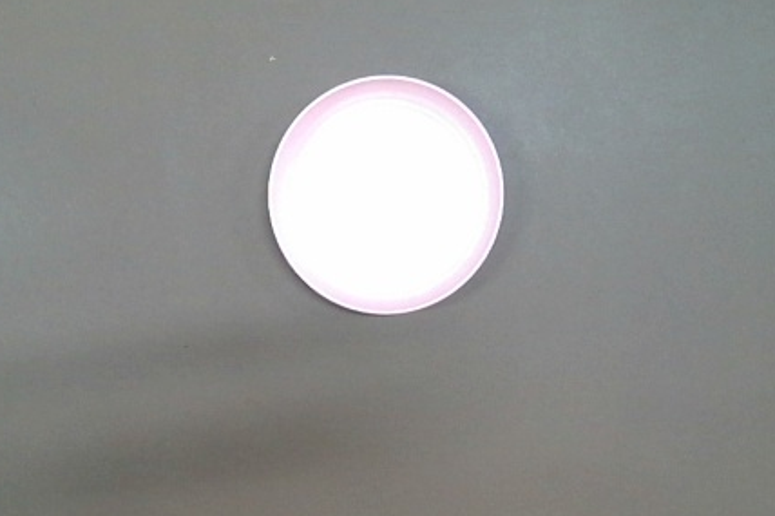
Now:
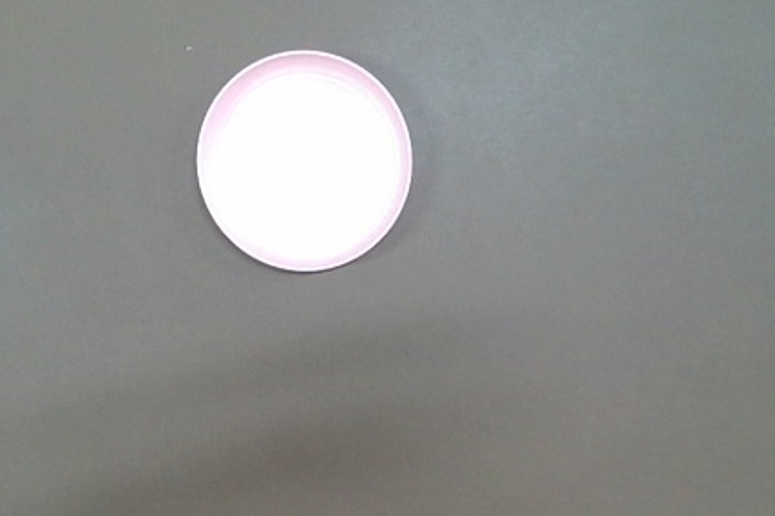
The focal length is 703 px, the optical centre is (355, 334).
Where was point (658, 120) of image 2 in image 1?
[767, 191]
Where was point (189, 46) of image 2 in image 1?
[272, 55]
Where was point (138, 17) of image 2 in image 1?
[221, 18]
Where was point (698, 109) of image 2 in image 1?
out of view
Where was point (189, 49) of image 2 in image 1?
[272, 59]
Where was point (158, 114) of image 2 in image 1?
[230, 126]
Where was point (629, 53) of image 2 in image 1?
[745, 116]
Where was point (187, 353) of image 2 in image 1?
[230, 386]
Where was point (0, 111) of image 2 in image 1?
[58, 103]
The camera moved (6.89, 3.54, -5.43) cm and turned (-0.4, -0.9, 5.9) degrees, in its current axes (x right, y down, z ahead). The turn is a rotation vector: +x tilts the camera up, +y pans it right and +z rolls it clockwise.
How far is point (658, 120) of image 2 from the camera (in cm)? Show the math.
Match in image 1: (767, 191)
Lens distortion: small
Without the rotation = (767, 191) rotated by (0.4, 0.9, -5.9) degrees = (765, 142)
Shift in x = 765 - 658 = 107 px
Pixels from centre = 765 - 355 = 410 px
Depth = (focal length × move right - pixels from centre × move ahead) / shift = (703 × 6.89 - 410 × (-5.43)) / 107 = (4843.67 - (-2226.3)) / 107 = 7069.97 / 107 = 66.1 cm
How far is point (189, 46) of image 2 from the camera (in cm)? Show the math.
Match in image 1: (272, 55)
Lens distortion: small
Without the rotation = (272, 55) rotated by (0.4, 0.9, -5.9) degrees = (254, 59)
Shift in x = 254 - 189 = 65 px
Pixels from centre = 254 - 355 = -101 px
Depth = (focal length × move right - pixels from centre × move ahead) / shift = (703 × 6.89 - (-101) × (-5.43)) / 65 = (4843.67 - 548.43) / 65 = 4295.24 / 65 = 66.1 cm
